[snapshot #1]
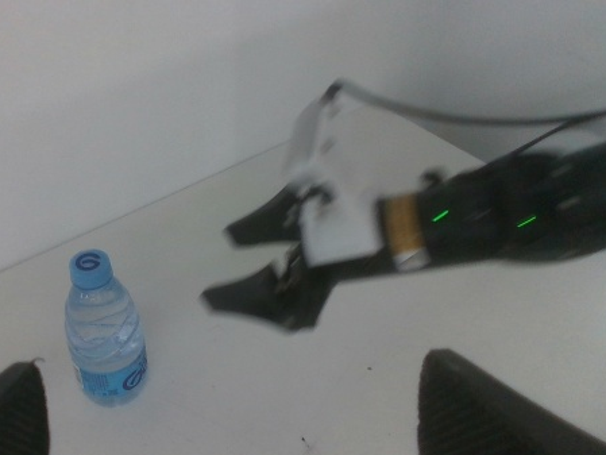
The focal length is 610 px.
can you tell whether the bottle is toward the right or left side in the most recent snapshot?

left

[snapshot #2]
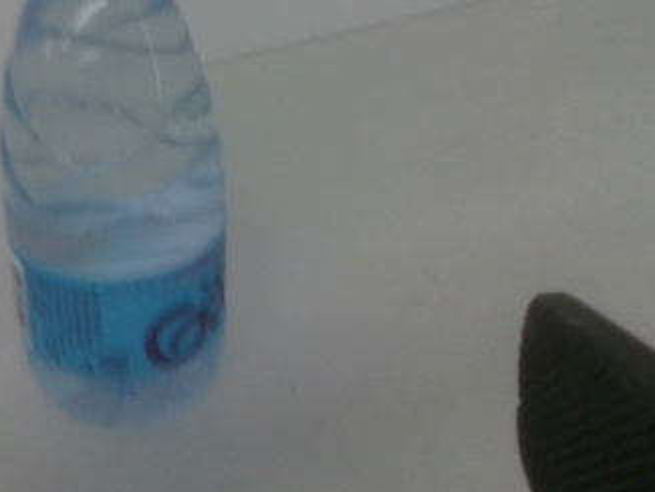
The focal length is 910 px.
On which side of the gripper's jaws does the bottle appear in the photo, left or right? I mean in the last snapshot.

left

